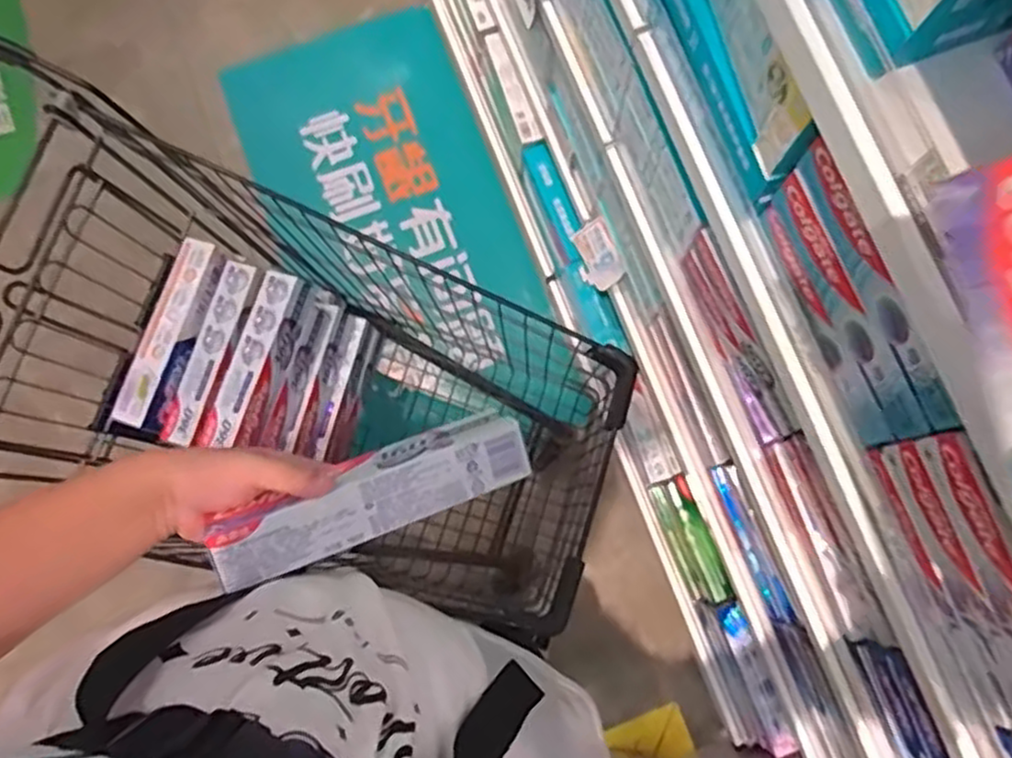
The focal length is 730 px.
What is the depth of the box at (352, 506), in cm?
52.2
